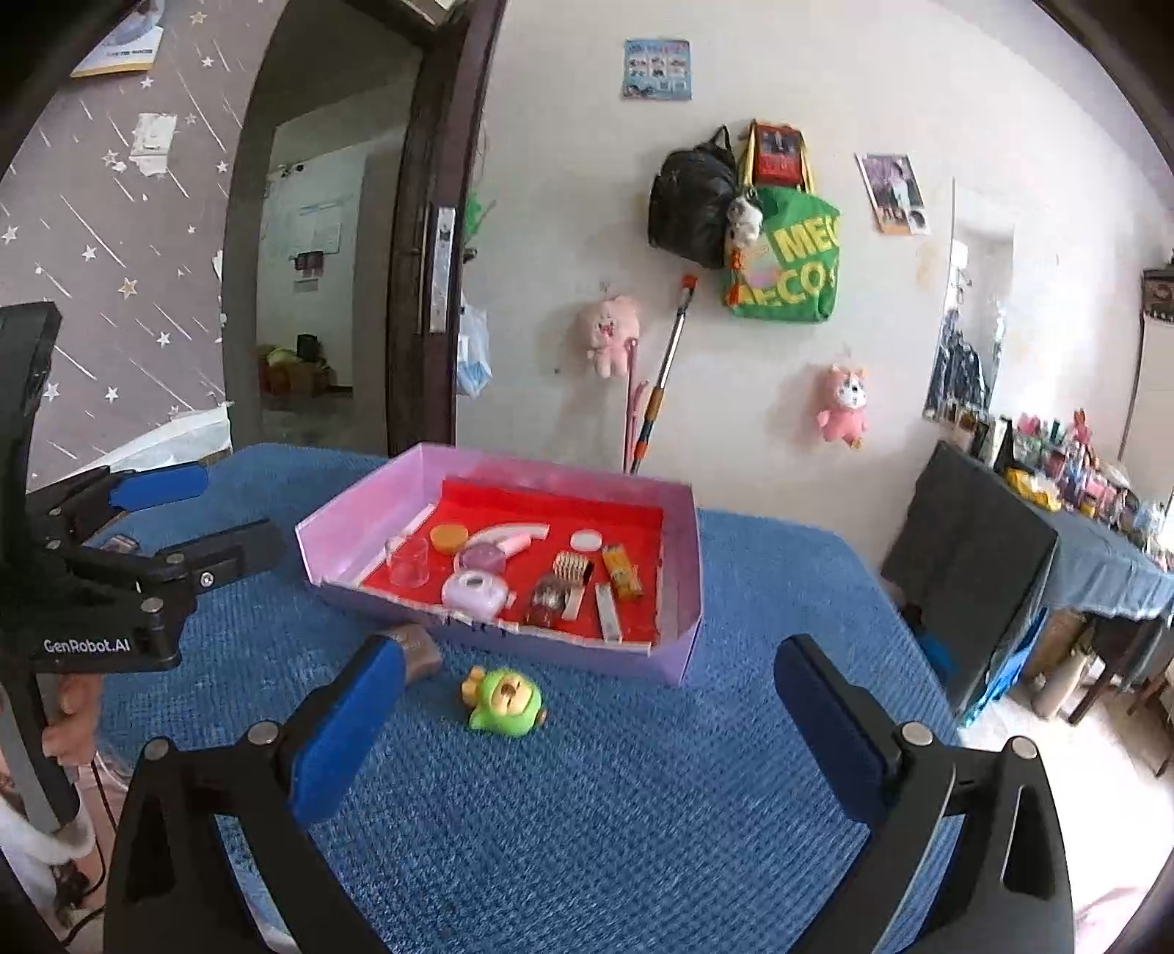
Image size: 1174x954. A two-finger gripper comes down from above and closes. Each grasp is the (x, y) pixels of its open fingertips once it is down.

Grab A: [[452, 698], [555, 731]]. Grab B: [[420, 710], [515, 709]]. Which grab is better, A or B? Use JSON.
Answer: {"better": "A", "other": "finger_hits_object"}

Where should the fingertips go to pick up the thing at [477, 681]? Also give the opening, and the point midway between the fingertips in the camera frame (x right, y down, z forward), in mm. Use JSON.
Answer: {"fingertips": [[447, 701], [565, 723]], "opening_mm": 75, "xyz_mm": [-51, 124, 252]}

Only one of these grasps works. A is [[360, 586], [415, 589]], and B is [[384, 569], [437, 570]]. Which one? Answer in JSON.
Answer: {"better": "B", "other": "misses"}

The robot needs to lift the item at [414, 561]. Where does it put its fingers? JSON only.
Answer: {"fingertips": [[375, 572], [441, 579]]}

